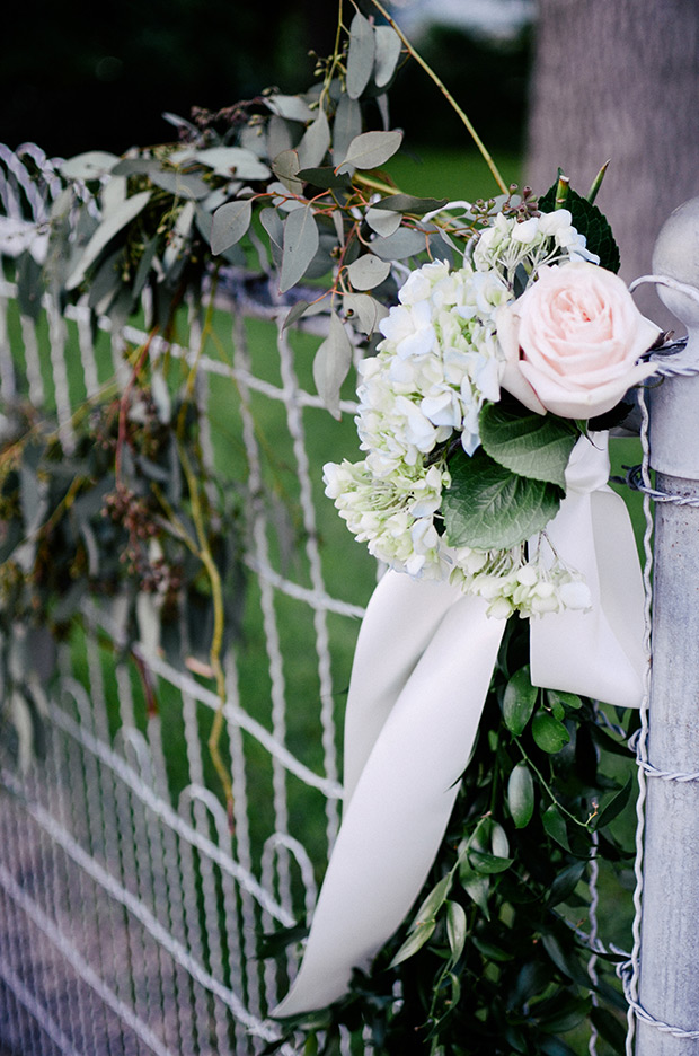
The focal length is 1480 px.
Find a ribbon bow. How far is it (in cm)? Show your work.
Position in the image: (444, 718)
Opposite edges: (277, 1015), (607, 433)
Size in pixels = √((607 − 277)² + (1015 − 433)²) = 669 px
Actual size ≈ 39.6 cm
Distance = focal length × actual size / size in pixels = 1480 × 39.6 / 669 = 87.6 cm
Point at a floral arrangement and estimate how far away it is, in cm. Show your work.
Position in the image: (490, 407)
Opposite edges: (433, 577), (565, 184)
Size in pixels = √((565 − 433)² + (577 − 184)²) = 415 px
Actual size ≈ 21.0 cm
Distance = focal length × actual size / size in pixels = 1480 × 21.0 / 415 = 74.9 cm
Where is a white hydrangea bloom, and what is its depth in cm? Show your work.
Position in the image: (445, 415)
Opposite edges: (432, 578), (496, 216)
Size in pixels = √((496 − 432)² + (578 − 216)²) = 368 px
Actual size ≈ 18.8 cm
Distance = focal length × actual size / size in pixels = 1480 × 18.8 / 368 = 75.6 cm
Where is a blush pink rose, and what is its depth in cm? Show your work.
Position in the image: (574, 342)
Opposite edges: (525, 406), (620, 279)
Size in pixels = √((620 − 525)² + (406 − 279)²) = 159 px
Actual size ≈ 7.7 cm
Distance = focal length × actual size / size in pixels = 1480 × 7.7 / 159 = 71.7 cm
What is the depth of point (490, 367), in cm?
72.4
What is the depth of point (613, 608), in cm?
82.8
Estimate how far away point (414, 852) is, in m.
0.916
